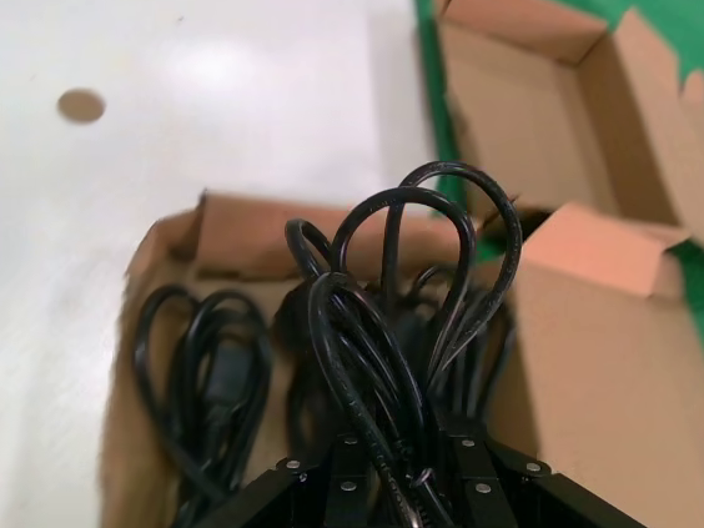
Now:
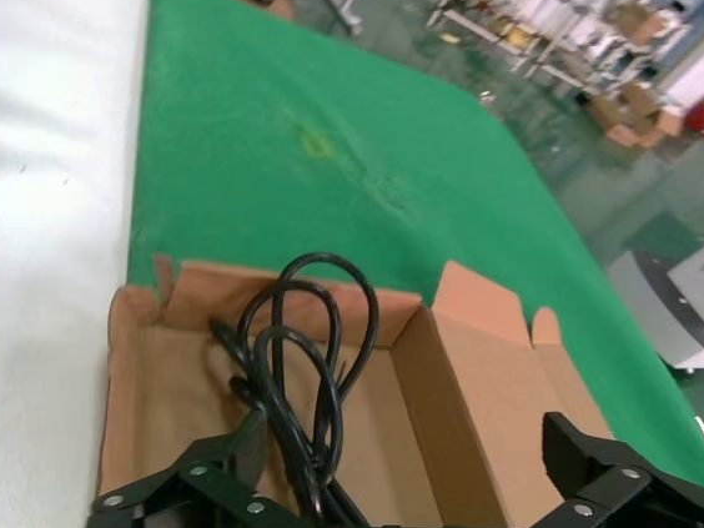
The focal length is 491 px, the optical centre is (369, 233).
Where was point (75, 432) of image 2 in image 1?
[406, 61]
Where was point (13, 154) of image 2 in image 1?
out of view
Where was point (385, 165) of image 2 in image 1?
out of view
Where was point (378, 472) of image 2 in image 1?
[566, 127]
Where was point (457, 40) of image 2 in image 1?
out of view
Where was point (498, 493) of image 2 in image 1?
[649, 134]
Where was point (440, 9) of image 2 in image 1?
out of view
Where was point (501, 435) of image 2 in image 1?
[653, 115]
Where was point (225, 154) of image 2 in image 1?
out of view
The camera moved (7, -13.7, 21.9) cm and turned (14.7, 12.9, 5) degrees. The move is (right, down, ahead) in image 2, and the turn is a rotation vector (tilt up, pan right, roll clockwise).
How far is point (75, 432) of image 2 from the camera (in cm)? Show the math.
Same point in image 1: (406, 61)
Lens distortion: small
With the camera's turn undone = (406, 61) rotated by (-14.7, -12.9, -5) degrees = (286, 195)
Shift in y = 195 - 432 = -237 px
Pixels from centre = 195 - 233 = -38 px
Depth = (focal length × move down - pixels from centre × move ahead) / shift = (491 × (-13.7) - (-38) × 21.9) / (-237) = (-6726.7 - (-832.2)) / (-237) = -5894.5 / (-237) = 24.9 cm
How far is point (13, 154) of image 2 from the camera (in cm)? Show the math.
Same point in image 1: out of view, so can't triangulate
Estimated depth ≈ 33.6 cm
